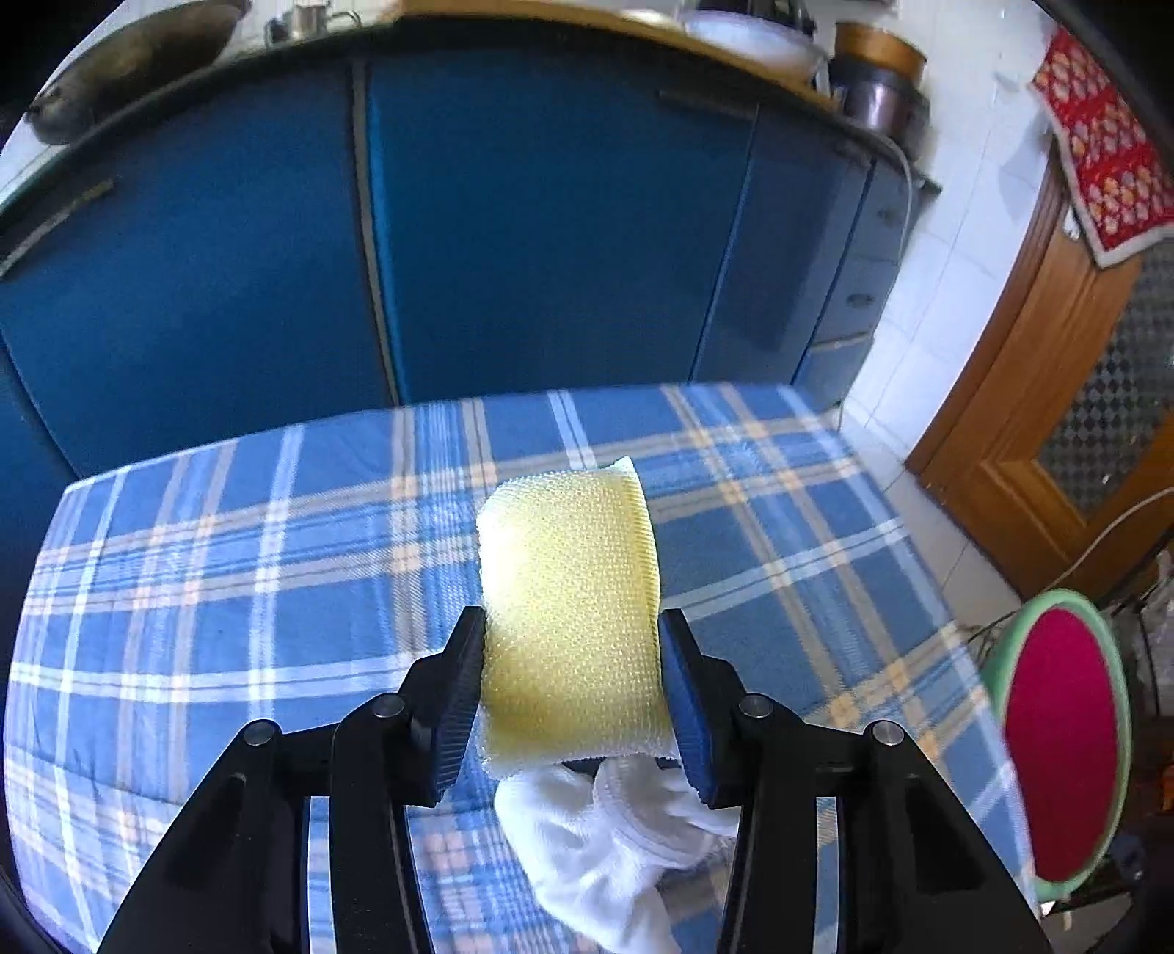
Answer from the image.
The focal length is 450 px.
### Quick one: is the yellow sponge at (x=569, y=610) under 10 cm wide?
yes

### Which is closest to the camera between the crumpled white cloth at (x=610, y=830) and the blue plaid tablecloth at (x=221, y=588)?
the crumpled white cloth

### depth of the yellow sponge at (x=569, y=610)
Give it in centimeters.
11.1 cm

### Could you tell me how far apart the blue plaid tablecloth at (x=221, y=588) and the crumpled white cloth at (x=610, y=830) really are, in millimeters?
185 mm

